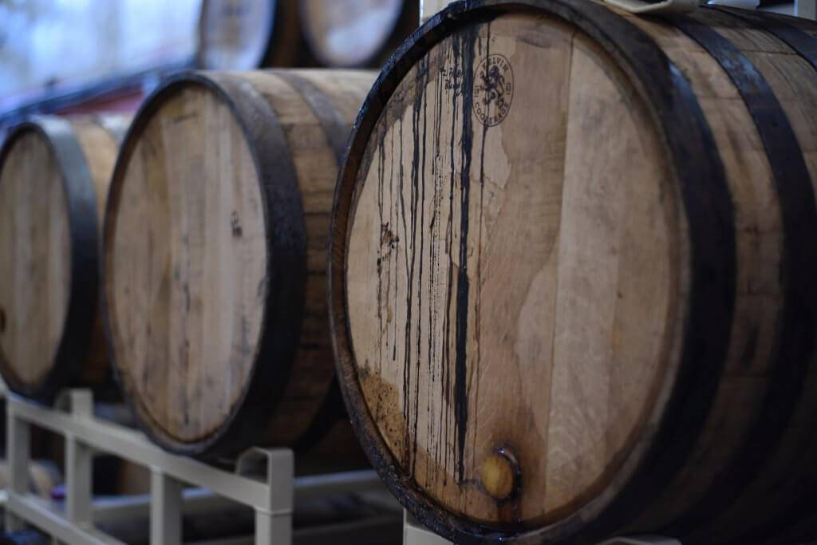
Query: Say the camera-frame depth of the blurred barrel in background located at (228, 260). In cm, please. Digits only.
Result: 241
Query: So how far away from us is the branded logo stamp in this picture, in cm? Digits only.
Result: 186
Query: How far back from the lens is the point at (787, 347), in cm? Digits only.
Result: 172
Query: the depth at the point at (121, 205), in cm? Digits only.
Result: 274
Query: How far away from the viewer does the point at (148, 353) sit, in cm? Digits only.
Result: 263
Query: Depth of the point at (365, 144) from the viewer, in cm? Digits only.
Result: 204
